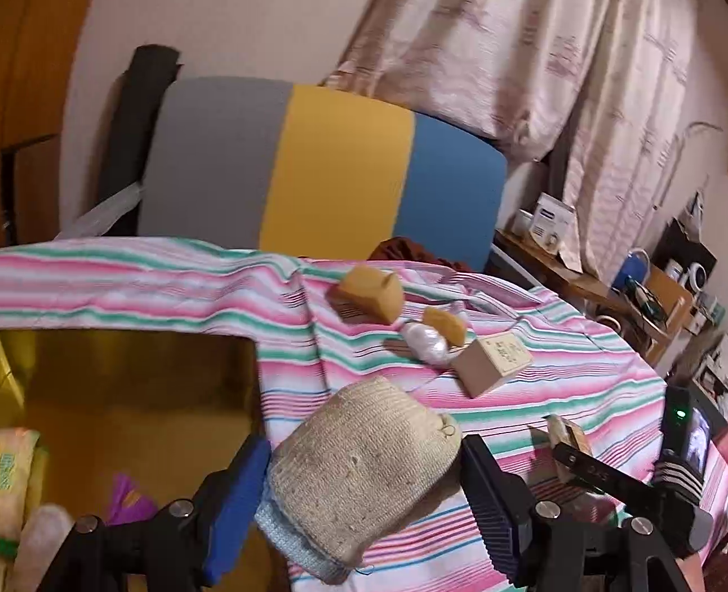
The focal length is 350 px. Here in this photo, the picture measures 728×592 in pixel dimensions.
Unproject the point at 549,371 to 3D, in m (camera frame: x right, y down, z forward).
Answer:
(0.293, 0.110, 0.478)

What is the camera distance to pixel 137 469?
181 millimetres

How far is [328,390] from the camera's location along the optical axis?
11.80 inches

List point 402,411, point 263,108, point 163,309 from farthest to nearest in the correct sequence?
point 263,108, point 163,309, point 402,411

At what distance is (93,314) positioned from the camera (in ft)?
0.984

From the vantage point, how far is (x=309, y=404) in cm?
28.4

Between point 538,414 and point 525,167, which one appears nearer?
point 538,414

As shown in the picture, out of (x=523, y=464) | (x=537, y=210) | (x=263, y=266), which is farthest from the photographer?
(x=537, y=210)

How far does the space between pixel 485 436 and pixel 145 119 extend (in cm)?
116.6

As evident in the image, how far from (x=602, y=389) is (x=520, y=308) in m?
0.347

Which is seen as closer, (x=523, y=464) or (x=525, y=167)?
(x=523, y=464)

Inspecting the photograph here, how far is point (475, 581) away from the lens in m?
0.168

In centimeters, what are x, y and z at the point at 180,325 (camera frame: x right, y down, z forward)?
(-19.5, 2.6, 33.0)

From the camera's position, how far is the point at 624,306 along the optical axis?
46.52 inches

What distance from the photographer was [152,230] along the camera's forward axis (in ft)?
2.796

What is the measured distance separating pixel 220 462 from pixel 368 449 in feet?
0.572

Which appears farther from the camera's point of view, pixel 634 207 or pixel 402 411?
pixel 634 207

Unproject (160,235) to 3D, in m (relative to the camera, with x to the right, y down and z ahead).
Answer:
(-0.581, -0.194, 0.864)

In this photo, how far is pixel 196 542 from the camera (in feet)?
0.177

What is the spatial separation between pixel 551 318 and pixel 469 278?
370mm

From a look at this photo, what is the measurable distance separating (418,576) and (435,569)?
0.57 inches

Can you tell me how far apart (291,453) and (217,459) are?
0.159 meters

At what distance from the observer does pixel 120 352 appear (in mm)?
238
